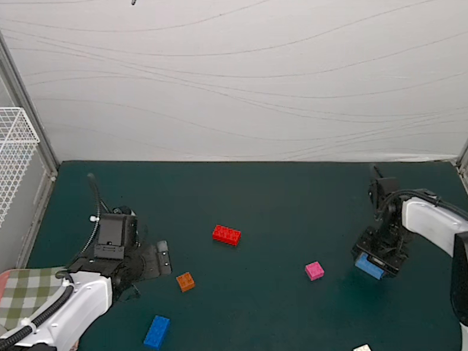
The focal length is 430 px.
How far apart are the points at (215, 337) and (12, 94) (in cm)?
75.0
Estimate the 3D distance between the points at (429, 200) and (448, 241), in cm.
11.1
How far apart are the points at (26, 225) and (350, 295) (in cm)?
85.3
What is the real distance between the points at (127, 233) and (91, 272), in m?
0.11
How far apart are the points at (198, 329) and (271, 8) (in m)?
0.70
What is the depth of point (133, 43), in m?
0.99
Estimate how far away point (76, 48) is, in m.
0.99
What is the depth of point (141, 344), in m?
0.89
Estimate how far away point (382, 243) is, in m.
0.88
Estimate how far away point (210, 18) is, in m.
0.95
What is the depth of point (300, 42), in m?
1.00
